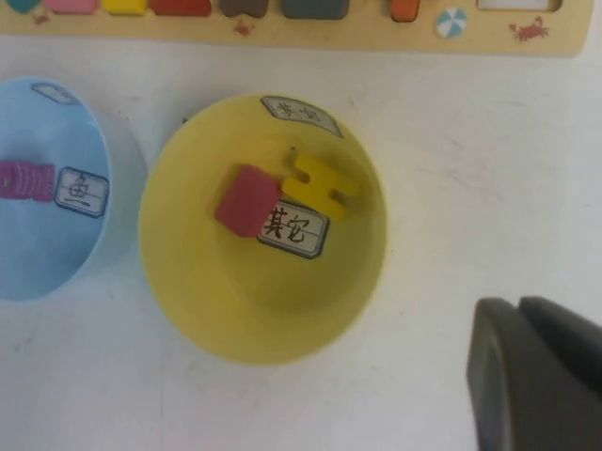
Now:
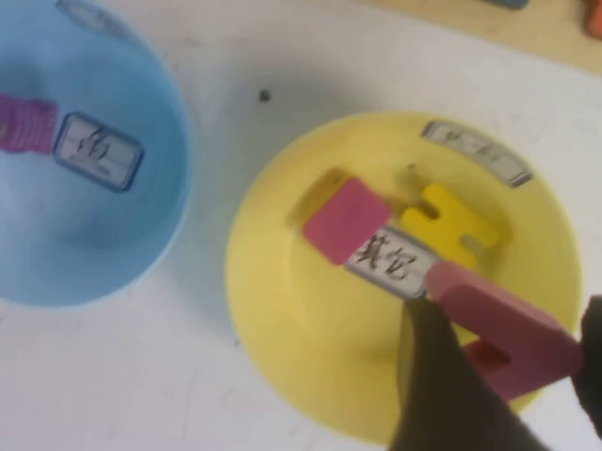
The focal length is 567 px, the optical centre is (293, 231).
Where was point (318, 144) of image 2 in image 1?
[198, 139]
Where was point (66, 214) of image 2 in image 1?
[66, 242]
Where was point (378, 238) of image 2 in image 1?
[278, 211]
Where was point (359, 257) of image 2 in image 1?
[267, 230]
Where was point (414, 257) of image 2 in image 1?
[307, 221]
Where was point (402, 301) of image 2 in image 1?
[305, 259]
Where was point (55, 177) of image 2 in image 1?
[57, 216]
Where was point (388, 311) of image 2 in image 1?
[296, 270]
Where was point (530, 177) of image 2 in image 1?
[338, 124]
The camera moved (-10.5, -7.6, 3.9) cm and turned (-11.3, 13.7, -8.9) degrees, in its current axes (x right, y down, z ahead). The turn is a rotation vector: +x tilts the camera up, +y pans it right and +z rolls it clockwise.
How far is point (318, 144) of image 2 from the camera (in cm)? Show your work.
Match in image 1: (198, 139)
Lens distortion: small
Corrected for the turn = (198, 139) rotated by (11.3, -13.7, 8.9) degrees = (67, -20)
Shift in x = 67 - 318 = -251 px
Pixels from centre = 67 - 293 = -226 px
Depth = (focal length × move right - pixels from centre × move ahead) / shift = (567 × (-10.5) - (-226) × 3.9) / (-251) = (-5953.5 - (-881.4)) / (-251) = -5072.1 / (-251) = 20.2 cm
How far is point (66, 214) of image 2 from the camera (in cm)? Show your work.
Match in image 1: (66, 242)
Lens distortion: small
Corrected for the turn = (66, 242) rotated by (11.3, -13.7, 8.9) degrees = (-109, 69)
Shift in x = -109 - 66 = -175 px
Pixels from centre = -109 - 293 = -402 px
Depth = (focal length × move right - pixels from centre × move ahead) / shift = (567 × (-10.5) - (-402) × 3.9) / (-175) = (-5953.5 - (-1567.8)) / (-175) = -4385.7 / (-175) = 25.1 cm
